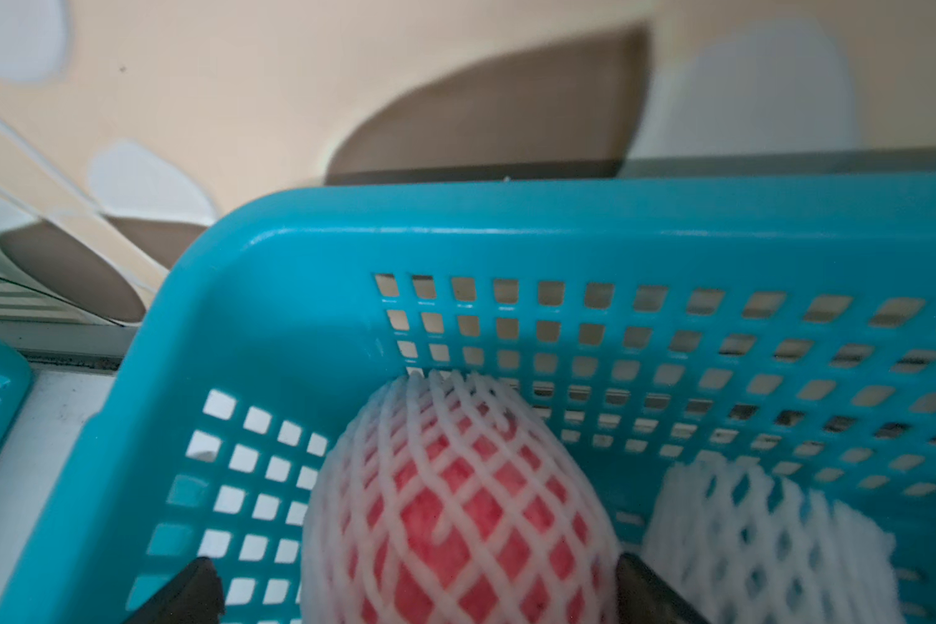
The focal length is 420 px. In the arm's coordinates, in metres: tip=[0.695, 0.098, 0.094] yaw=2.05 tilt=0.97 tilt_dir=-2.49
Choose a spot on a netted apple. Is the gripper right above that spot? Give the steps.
Netted apple: pixel (445, 527)
Going straight down, the gripper lands at: (408, 582)
Error right in the picture ≈ 0.010 m
Error up in the picture ≈ 0.009 m
Picture right, in the arm's axes = (cos(yaw), sin(yaw)) = (cos(2.05), sin(2.05)) = (-0.461, 0.887)
Picture up, in the arm's axes = (-sin(yaw), cos(yaw)) = (-0.887, -0.461)
Move = error right × picture right + error up × picture up = 0.010 × (-0.461, 0.887) + 0.009 × (-0.887, -0.461) = (-0.013, 0.005) m
New position = tip + move = (0.695, 0.098) + (-0.013, 0.005) = (0.682, 0.103) m
Distance to move = √((-0.013)² + 0.005²) = 0.014 m
Lined up (within 0.02 m)? 0.014 < 0.02, so yes
